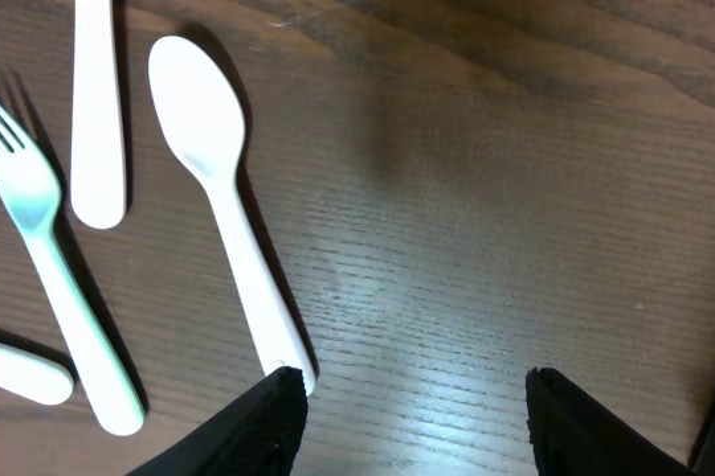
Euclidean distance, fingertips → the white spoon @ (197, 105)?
139 mm.
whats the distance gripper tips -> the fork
193 mm.
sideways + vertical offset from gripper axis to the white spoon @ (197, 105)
83 mm left, then 46 mm up.
